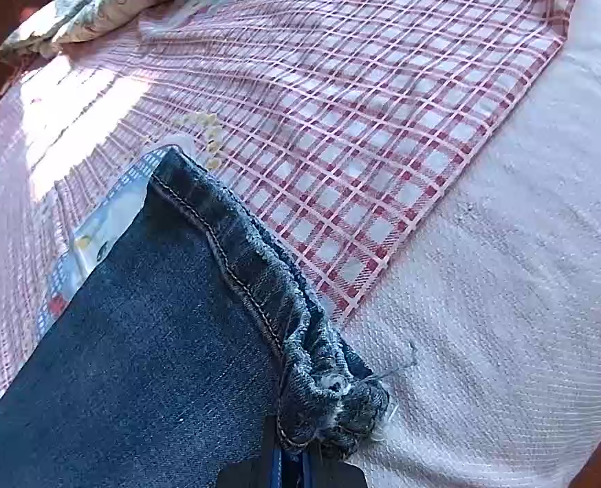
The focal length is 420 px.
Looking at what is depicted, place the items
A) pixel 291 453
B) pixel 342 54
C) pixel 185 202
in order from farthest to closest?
1. pixel 342 54
2. pixel 185 202
3. pixel 291 453

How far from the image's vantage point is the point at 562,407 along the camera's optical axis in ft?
0.316

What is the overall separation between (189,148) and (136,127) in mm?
104

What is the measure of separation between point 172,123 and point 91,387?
0.572ft

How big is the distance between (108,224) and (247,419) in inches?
6.85

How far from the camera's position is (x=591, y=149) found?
0.380 feet

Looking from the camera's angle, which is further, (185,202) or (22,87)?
(22,87)

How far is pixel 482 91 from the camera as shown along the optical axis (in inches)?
5.47

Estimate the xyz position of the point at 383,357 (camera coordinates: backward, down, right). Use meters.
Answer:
(-0.119, 0.032, 0.024)

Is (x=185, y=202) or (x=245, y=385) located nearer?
(x=245, y=385)

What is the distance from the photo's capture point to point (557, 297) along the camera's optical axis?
0.347 feet

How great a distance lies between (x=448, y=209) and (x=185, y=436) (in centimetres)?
11.4

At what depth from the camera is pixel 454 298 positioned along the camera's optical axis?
117mm

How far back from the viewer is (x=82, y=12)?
0.748 m

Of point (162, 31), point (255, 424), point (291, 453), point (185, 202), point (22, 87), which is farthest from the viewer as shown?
point (22, 87)

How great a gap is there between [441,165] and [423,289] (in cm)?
4.1

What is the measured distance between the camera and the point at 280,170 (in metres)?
0.174

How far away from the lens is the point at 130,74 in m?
0.398

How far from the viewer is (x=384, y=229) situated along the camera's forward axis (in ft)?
0.433

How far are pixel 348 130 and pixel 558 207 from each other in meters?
0.085

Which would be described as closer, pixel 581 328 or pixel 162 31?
pixel 581 328

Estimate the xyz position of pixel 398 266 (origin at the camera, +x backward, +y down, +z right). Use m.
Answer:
(-0.128, 0.006, 0.030)

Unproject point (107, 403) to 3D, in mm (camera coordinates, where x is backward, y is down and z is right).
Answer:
(-152, 62, -80)
